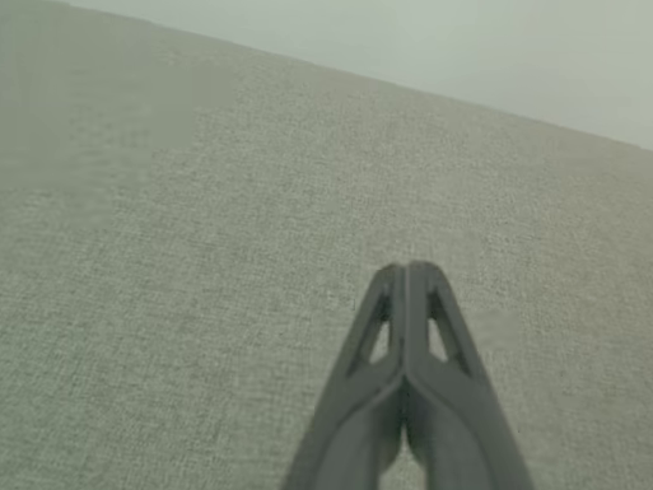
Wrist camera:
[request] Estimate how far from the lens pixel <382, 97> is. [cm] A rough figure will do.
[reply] 42cm
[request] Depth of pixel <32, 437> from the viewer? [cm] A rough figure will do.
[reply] 18cm
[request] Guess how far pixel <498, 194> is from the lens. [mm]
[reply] 325mm
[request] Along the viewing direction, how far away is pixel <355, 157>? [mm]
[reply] 327mm
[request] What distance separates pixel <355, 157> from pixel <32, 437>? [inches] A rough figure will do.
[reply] 8in
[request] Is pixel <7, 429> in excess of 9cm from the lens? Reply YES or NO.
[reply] YES
